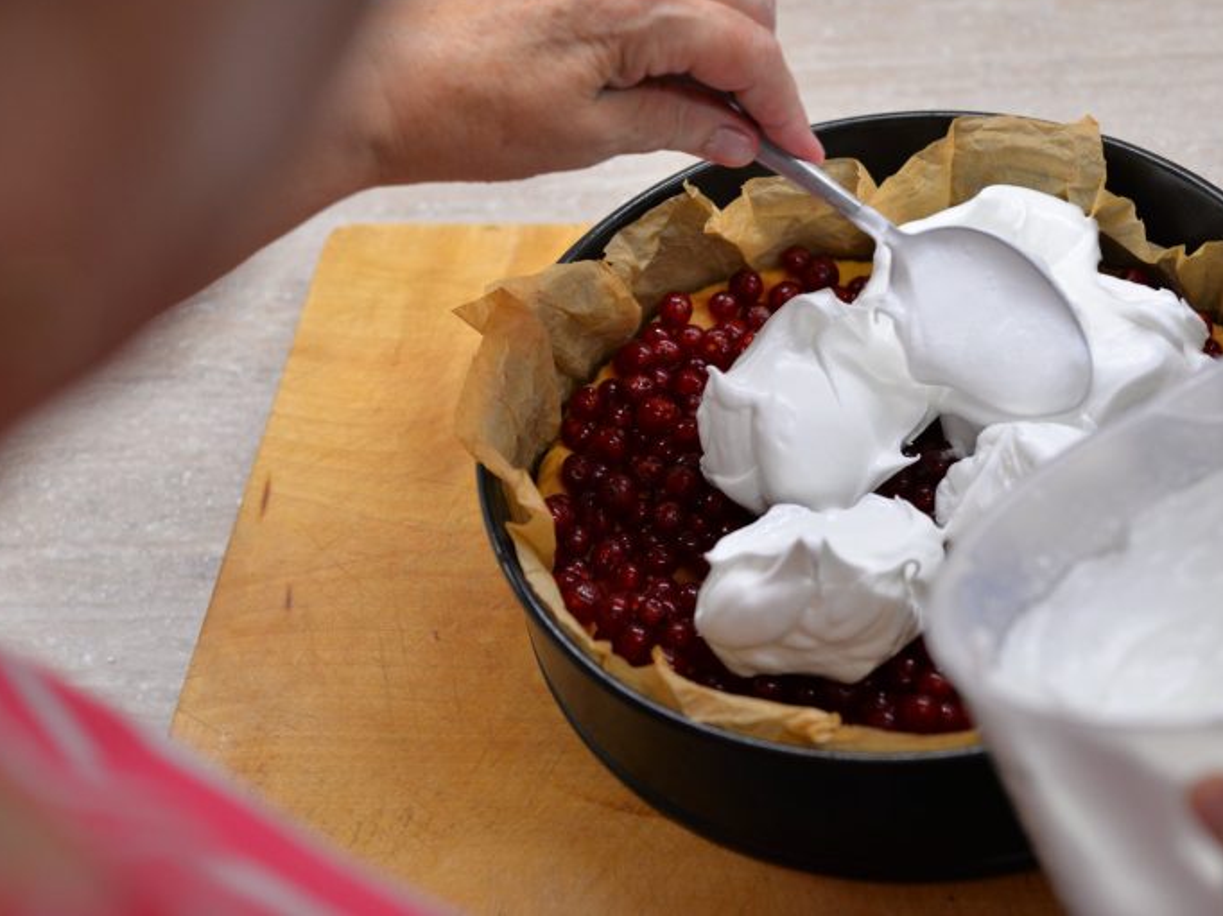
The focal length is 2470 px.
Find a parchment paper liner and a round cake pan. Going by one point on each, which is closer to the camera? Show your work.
Parchment paper liner: pixel (757, 232), depth ≈ 83.9 cm
Round cake pan: pixel (843, 786), depth ≈ 67.6 cm
Comparison: 67.6 < 83.9
Closer: round cake pan
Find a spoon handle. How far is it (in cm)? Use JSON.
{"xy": [807, 174], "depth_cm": 76.3}
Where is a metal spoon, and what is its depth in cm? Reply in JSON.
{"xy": [967, 305], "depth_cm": 76.9}
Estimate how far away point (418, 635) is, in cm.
79.2
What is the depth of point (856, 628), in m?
0.700
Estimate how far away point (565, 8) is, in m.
0.739
